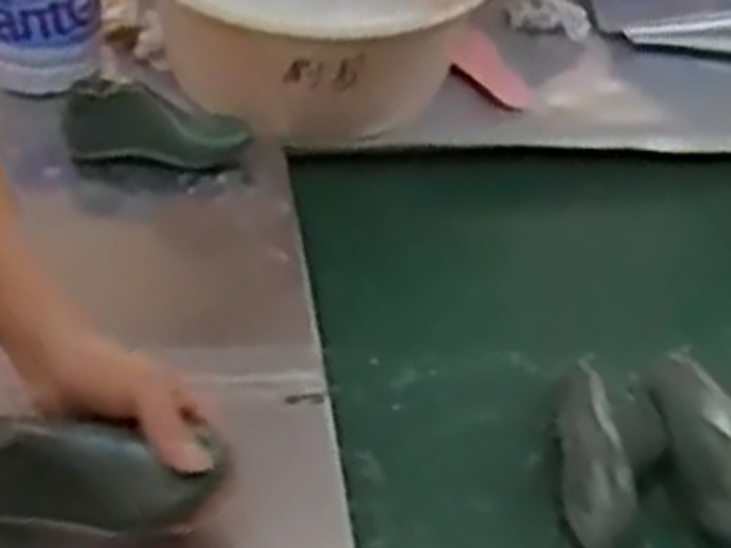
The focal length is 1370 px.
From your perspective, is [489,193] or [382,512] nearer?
[382,512]

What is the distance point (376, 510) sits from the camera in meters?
0.863

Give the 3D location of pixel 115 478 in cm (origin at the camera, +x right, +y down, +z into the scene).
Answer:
(-13.9, 11.4, 75.4)

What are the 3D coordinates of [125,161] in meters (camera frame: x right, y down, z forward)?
(-0.190, -0.088, 1.085)

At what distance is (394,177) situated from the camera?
117.6cm

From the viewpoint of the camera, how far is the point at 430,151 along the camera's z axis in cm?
117.8

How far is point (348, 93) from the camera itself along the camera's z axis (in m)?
1.113

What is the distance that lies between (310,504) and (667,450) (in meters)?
0.248

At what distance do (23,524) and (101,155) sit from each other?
376 mm

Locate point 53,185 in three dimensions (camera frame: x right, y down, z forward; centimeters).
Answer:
(-24.9, -7.0, 109.5)

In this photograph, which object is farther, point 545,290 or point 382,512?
point 545,290

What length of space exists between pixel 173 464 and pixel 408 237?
481mm

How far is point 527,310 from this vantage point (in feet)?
3.930

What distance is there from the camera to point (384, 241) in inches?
46.46

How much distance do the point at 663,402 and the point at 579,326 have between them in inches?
11.02

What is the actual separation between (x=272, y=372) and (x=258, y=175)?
0.220 metres

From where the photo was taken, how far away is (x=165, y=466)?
75.3cm

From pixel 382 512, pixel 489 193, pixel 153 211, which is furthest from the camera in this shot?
pixel 489 193

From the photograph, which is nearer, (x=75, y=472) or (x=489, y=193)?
(x=75, y=472)

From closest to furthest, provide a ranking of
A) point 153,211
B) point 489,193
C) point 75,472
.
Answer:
point 75,472 < point 153,211 < point 489,193

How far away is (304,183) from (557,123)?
0.773 feet

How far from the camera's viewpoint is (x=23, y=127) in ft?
3.741

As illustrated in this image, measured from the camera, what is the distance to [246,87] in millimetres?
1153
